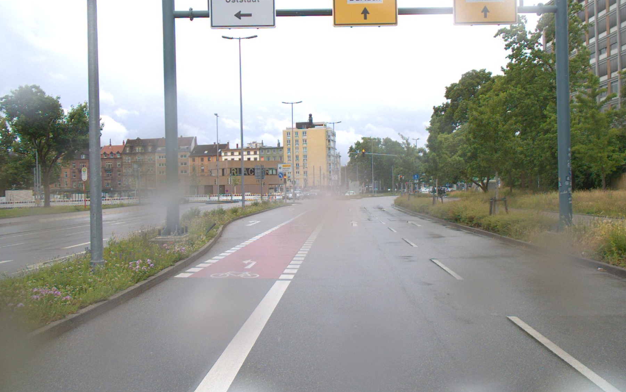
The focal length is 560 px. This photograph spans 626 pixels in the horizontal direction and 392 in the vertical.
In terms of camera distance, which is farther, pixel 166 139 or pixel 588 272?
pixel 166 139

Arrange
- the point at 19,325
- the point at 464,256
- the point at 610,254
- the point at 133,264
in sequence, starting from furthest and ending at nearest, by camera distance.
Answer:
the point at 464,256 → the point at 610,254 → the point at 133,264 → the point at 19,325

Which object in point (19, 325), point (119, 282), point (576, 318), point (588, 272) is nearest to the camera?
point (19, 325)

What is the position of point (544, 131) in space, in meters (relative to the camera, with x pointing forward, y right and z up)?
(44.90, 18.61, 4.96)

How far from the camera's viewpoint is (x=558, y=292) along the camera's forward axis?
8.45 meters

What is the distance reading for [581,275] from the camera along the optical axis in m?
10.3

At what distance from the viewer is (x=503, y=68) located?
4826 cm

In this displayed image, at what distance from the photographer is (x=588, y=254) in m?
12.2

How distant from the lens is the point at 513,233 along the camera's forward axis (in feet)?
58.0

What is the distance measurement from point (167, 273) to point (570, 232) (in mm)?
9394

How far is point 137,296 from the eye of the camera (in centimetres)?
817

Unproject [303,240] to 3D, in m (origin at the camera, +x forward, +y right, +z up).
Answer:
(18.03, -0.30, -1.36)

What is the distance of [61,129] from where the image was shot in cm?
5211

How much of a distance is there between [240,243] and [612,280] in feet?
34.5

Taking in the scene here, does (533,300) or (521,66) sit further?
(521,66)

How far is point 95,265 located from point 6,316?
3582mm

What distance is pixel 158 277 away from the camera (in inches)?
372

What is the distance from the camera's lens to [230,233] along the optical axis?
21.1m

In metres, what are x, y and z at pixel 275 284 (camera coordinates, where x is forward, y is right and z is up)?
(9.45, -0.63, -1.42)

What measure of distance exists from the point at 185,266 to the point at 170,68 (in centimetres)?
587

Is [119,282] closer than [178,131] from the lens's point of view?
Yes

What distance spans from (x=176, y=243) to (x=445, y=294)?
6.77 metres

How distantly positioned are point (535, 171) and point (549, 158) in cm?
266
